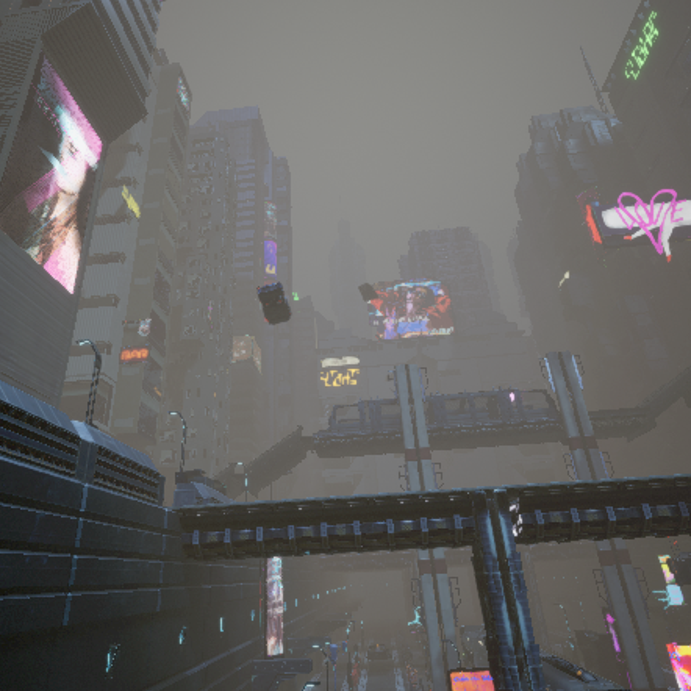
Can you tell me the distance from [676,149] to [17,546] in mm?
87571

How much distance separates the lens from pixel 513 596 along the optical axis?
19.3m

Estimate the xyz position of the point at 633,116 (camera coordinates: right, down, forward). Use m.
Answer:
(45.52, -36.55, 81.75)

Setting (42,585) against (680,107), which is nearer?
(42,585)

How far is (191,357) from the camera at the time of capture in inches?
2967

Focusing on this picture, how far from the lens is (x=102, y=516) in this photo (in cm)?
1489

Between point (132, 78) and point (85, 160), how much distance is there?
7619mm

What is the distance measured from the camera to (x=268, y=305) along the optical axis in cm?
3224

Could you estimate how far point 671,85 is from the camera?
72033mm

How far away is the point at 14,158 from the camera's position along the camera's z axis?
4405 cm

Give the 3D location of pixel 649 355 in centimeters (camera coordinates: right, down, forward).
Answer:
(4558, 146, 7849)

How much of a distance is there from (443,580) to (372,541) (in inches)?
929

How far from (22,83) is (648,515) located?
4012 centimetres

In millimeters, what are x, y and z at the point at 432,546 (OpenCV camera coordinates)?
(3483, 8291, 21087)

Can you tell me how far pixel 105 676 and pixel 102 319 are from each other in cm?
4716

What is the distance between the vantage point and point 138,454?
19408mm

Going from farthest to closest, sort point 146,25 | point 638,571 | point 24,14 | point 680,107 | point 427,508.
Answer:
1. point 680,107
2. point 638,571
3. point 146,25
4. point 24,14
5. point 427,508

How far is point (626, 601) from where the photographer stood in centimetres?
3937

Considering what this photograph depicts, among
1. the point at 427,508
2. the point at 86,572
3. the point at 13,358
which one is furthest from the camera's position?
the point at 13,358

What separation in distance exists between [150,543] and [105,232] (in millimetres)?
52782

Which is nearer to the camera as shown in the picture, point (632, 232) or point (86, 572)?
point (86, 572)

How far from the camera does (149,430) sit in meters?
56.7

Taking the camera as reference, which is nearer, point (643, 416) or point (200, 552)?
point (200, 552)
